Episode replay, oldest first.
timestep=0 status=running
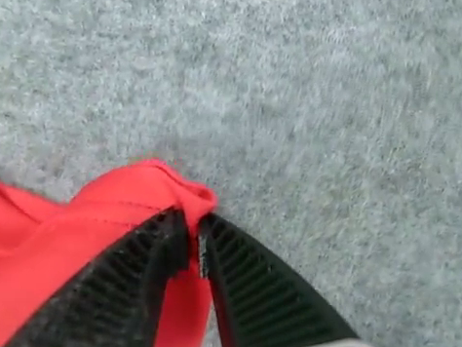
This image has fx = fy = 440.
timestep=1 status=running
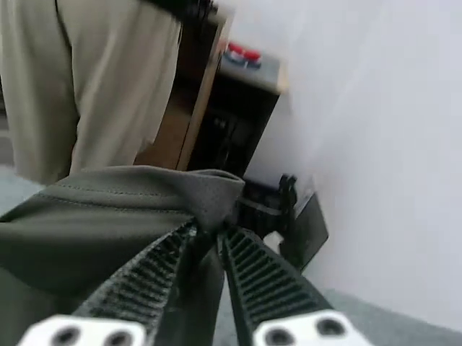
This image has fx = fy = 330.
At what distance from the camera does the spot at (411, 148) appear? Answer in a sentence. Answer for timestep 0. It's 16.9 centimetres away.
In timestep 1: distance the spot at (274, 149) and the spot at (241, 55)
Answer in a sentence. That's roughly 42.6 centimetres.
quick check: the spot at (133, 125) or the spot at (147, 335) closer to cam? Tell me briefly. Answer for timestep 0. The spot at (147, 335), I think.
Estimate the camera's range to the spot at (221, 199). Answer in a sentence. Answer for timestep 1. The depth is 13.5 centimetres.
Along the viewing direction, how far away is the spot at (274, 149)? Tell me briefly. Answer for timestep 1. Estimated at 137.7 centimetres.
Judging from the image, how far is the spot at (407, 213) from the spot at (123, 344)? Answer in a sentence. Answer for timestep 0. It's about 12.2 centimetres.
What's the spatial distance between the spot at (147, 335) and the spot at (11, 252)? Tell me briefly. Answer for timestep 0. Around 6.4 centimetres, point to point.
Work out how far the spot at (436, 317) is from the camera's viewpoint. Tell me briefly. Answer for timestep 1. Around 56.6 centimetres.
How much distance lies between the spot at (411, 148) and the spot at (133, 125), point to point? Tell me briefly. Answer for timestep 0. Straight line: 10.4 centimetres.
